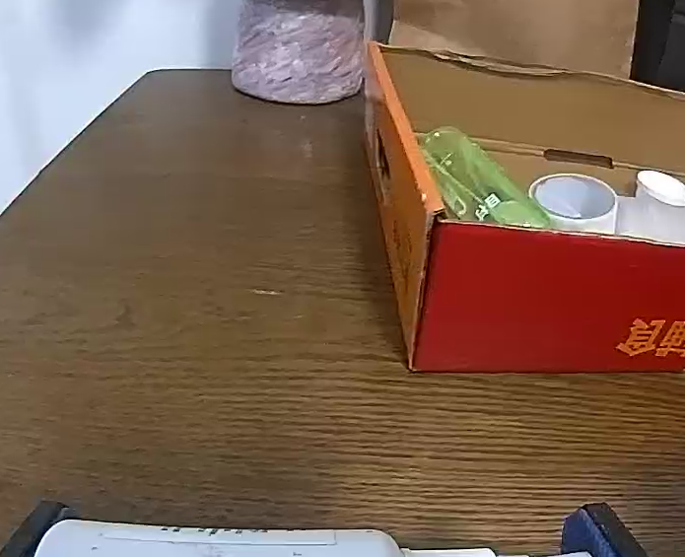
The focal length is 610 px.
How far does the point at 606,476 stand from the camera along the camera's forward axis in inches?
7.71

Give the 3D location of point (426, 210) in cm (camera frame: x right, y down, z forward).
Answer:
(2.7, -2.2, 19.4)

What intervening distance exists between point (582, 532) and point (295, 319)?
17.0 cm

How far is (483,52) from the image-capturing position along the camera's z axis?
45.6cm

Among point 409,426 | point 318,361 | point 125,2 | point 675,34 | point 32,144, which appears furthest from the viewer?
point 32,144

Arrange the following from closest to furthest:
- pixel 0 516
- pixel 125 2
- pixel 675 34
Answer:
pixel 0 516 → pixel 675 34 → pixel 125 2

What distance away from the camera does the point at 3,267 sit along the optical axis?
0.884 feet

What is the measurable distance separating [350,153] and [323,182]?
0.048m

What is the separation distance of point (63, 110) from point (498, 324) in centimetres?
54.2

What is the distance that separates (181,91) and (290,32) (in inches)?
4.41

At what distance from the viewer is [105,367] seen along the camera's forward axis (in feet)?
0.728

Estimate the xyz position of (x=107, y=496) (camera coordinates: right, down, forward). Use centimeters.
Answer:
(-7.6, 6.9, 17.6)

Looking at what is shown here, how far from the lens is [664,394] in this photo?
0.756 feet

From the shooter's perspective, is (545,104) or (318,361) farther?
(545,104)

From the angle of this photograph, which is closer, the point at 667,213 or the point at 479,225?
the point at 479,225

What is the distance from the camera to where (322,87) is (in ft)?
1.471

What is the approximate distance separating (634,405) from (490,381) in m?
0.063

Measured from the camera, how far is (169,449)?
0.194 metres

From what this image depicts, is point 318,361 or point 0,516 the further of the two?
point 318,361

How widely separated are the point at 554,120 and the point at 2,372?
370 mm

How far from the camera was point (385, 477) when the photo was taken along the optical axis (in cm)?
19.2

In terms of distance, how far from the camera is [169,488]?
0.181 meters

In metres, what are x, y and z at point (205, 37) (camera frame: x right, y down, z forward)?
(-0.126, -0.228, 0.531)
